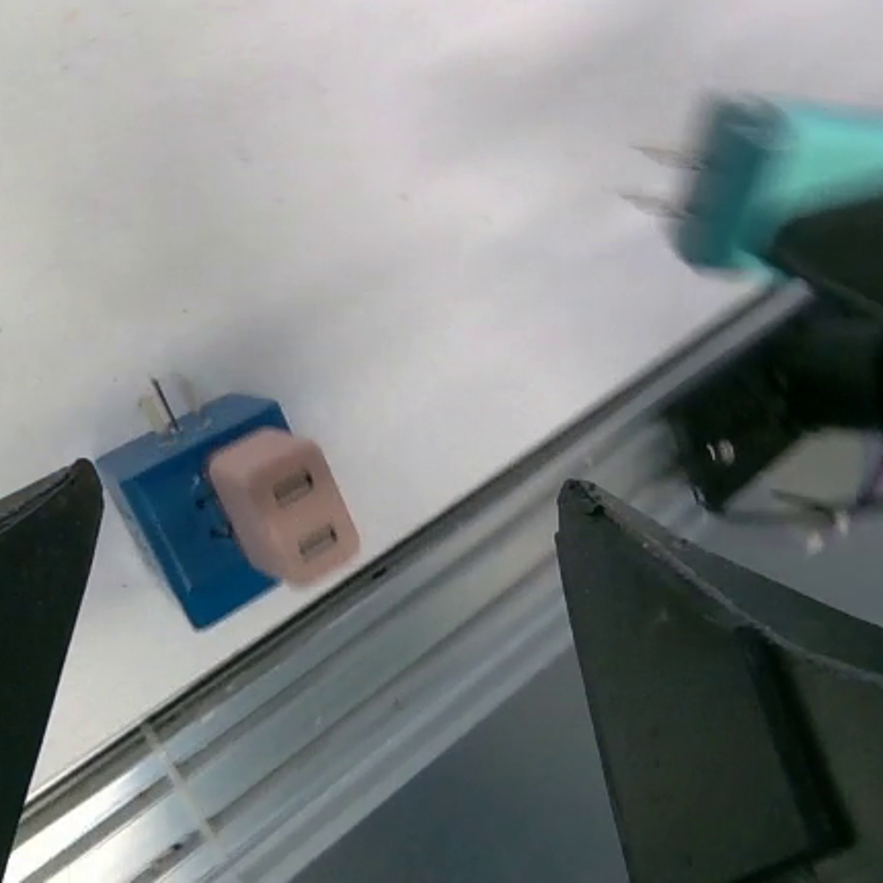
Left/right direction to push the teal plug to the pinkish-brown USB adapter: left.
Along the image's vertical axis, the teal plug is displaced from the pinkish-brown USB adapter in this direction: up.
